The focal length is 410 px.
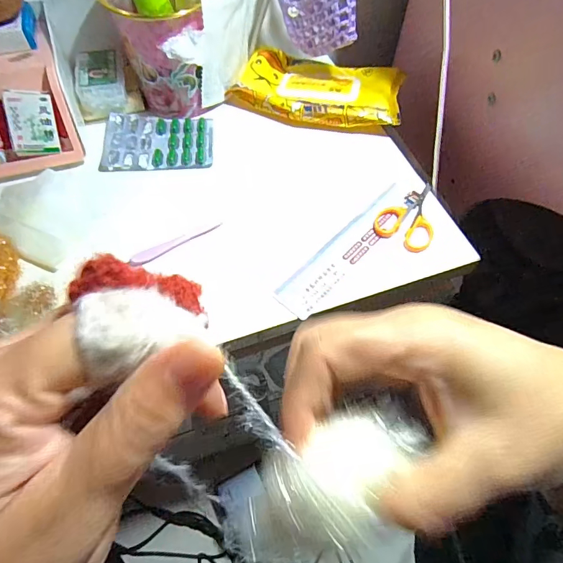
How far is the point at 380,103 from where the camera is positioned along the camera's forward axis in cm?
46.4

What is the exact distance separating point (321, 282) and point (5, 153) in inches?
13.90

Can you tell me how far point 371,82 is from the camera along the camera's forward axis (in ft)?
1.623

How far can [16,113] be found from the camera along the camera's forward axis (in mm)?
399

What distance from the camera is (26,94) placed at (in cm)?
39.6

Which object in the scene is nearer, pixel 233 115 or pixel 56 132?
pixel 56 132

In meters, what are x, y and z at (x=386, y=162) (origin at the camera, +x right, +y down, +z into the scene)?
(0.117, -0.132, 0.455)

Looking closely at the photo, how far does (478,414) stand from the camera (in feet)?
0.485

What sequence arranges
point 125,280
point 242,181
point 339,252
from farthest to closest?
point 242,181 > point 339,252 > point 125,280

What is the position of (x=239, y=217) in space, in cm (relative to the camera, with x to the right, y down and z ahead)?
(-4.3, -6.5, 41.6)

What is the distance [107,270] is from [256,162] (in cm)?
35.4

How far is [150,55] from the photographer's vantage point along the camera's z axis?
421 mm

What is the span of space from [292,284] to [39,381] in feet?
0.894

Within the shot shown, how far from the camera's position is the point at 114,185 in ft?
1.413

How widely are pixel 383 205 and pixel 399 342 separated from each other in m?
0.290

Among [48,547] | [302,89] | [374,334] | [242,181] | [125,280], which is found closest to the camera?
[48,547]

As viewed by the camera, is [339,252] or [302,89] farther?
[302,89]

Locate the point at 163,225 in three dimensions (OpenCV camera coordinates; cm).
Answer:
(-12.1, -5.7, 42.0)

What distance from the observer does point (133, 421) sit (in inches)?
4.34

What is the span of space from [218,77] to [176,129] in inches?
2.99

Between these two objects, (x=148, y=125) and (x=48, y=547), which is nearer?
(x=48, y=547)

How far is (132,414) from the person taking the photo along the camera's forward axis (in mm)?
111

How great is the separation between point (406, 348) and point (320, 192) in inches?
12.02
